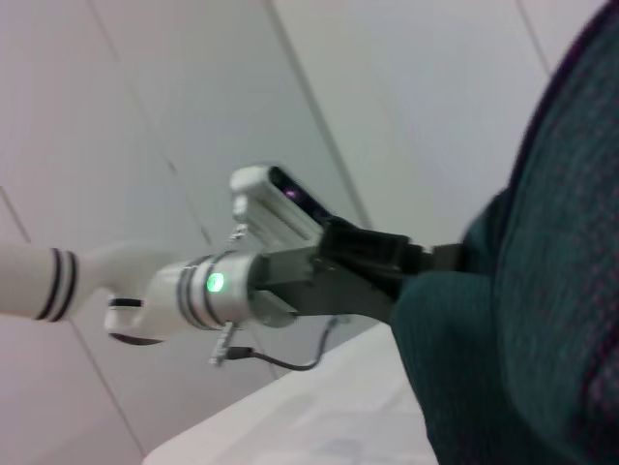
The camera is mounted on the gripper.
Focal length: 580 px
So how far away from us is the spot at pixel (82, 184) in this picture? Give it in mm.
About 1366 mm.
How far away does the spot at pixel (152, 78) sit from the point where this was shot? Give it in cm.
About 136.6 cm.
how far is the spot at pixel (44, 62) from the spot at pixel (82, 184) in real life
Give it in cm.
About 29.0 cm.
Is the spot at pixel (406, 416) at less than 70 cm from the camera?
Yes.
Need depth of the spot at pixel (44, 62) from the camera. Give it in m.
About 1.354 m.
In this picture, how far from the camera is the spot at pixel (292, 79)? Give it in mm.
About 1378 mm.
